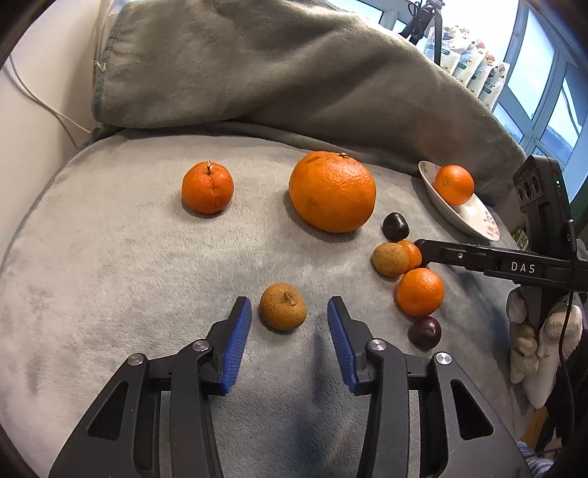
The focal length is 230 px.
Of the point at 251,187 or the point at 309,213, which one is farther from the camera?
the point at 251,187

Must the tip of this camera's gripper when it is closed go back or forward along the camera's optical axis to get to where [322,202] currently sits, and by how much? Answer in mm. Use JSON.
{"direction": "forward", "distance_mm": 25}

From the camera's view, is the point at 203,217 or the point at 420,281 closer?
the point at 420,281

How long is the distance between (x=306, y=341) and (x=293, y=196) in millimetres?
105

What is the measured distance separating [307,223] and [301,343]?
93 millimetres

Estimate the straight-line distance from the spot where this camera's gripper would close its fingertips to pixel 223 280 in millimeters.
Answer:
42

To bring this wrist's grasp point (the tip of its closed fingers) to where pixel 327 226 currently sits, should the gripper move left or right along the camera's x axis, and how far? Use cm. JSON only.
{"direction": "right", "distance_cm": 2.8}

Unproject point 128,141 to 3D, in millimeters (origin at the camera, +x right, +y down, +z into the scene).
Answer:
(-196, -126, 202)

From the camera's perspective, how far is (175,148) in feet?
0.684

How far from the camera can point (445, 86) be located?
20.5cm

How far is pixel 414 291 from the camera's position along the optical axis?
138 millimetres

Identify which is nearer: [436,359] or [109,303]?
[436,359]

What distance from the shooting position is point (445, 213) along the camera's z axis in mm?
249

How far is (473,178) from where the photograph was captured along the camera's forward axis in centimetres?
34.2

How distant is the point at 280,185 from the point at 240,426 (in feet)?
0.627

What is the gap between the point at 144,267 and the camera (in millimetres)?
121

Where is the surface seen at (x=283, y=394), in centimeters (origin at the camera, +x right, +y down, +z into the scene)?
(-0.3, 7.6, 9.6)

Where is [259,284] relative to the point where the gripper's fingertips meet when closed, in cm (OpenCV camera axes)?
(-1.9, -1.0, 0.7)

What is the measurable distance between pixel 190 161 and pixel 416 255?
22.9 centimetres

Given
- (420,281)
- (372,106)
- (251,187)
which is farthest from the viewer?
(372,106)

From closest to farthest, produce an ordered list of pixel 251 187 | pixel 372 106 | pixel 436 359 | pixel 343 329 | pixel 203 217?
pixel 436 359
pixel 343 329
pixel 203 217
pixel 251 187
pixel 372 106

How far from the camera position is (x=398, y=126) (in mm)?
258

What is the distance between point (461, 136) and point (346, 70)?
9.46 inches

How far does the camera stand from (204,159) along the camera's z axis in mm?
207

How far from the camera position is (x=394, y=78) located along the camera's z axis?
209 mm

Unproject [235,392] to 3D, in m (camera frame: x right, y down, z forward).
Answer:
(-0.027, 0.072, 0.091)

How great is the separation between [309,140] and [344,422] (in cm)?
29.7
